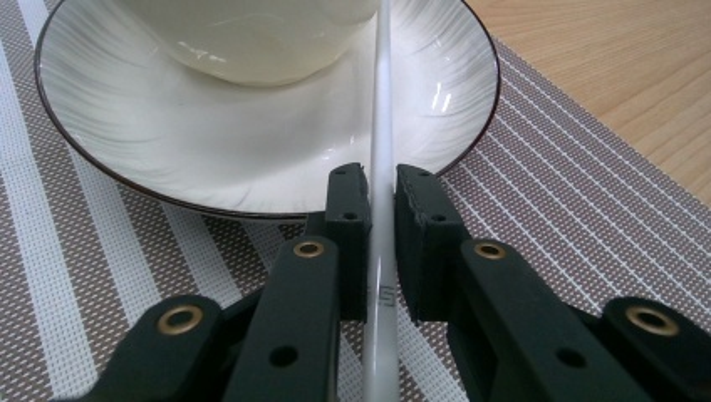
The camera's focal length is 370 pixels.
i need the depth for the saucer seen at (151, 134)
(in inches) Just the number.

5.6

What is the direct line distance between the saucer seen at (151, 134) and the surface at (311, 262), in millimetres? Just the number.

109

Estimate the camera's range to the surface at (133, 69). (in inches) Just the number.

6.3

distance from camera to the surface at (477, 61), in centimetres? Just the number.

16.4

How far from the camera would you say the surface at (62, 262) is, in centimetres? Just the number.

12.2

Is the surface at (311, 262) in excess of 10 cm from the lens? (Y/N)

N

